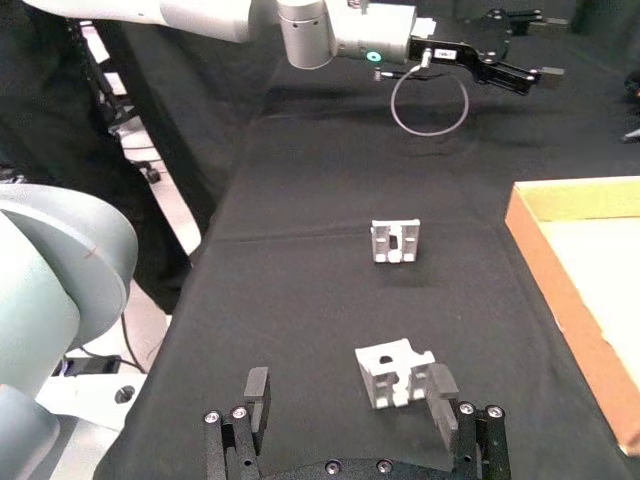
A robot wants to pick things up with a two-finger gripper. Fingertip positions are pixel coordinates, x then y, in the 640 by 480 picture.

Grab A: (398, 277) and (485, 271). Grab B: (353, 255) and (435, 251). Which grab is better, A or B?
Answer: B

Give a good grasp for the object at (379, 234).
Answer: [[350, 268], [435, 237]]

